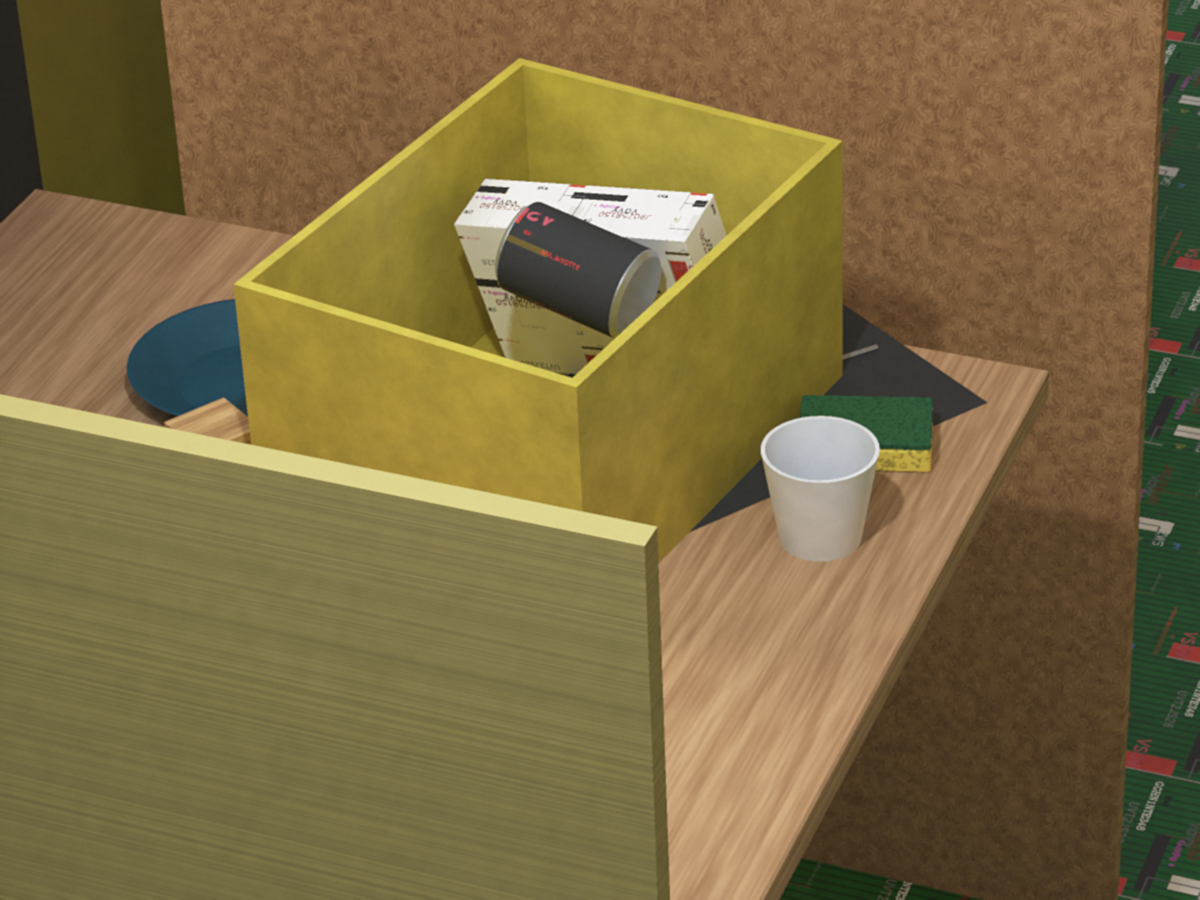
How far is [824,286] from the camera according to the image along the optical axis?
2.904 meters

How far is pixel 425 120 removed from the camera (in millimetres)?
3448

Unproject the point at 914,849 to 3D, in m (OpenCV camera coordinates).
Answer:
(0.321, 0.407, 3.714)

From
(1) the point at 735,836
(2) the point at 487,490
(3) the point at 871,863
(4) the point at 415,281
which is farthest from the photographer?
(3) the point at 871,863

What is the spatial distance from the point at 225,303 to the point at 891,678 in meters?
0.720

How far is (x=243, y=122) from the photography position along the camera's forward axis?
139.09 inches

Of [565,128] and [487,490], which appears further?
[565,128]

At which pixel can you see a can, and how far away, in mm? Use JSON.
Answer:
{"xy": [577, 269], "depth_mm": 2766}

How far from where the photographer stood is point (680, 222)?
281.2 centimetres

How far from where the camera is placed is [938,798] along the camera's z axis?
12.022 feet

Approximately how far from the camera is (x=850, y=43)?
3.225 m

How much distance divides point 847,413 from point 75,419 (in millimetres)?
874

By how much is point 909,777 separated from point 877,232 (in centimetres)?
63.1

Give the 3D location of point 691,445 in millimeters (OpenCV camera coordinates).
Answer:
(70, -3, 2770)

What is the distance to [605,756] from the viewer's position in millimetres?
2147

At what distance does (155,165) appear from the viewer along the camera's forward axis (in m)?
4.627

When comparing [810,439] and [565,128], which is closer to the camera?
[810,439]

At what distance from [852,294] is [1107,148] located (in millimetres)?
305
